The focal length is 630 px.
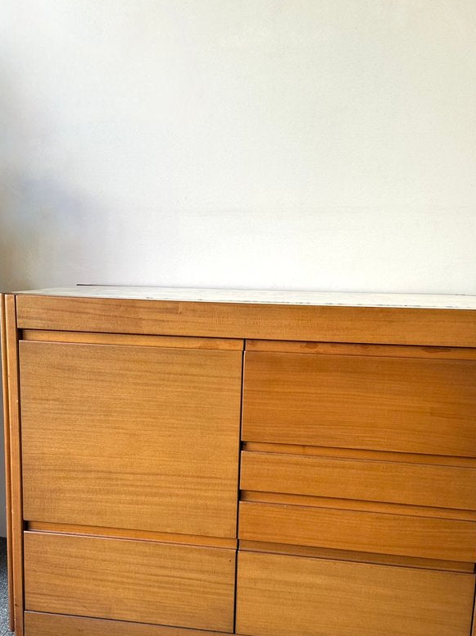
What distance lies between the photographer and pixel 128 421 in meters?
1.47

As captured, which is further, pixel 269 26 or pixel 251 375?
pixel 269 26

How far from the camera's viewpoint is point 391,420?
1.40 meters

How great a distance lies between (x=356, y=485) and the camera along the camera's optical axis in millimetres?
1415

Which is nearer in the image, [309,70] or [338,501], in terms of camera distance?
[338,501]

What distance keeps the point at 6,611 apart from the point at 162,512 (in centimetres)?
60

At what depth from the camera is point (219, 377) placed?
1436 millimetres

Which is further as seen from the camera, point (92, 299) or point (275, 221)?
point (275, 221)

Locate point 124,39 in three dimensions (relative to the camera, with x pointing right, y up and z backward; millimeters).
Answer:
(-345, 829, -1973)

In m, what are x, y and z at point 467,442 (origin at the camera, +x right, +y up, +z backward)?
(0.50, -0.28, -1.39)

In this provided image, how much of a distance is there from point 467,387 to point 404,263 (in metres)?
0.62

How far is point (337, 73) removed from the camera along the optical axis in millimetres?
1901

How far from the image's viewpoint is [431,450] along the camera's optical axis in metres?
1.40

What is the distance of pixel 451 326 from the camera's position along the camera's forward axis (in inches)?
53.9

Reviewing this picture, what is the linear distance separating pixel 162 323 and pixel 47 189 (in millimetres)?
846

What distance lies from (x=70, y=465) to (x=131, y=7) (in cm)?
136

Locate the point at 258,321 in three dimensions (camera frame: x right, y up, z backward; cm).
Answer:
(4, -1, -141)

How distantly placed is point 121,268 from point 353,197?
0.74 m

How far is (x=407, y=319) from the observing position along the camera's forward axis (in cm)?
138

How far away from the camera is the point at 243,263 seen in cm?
197

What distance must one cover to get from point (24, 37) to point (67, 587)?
5.33 ft
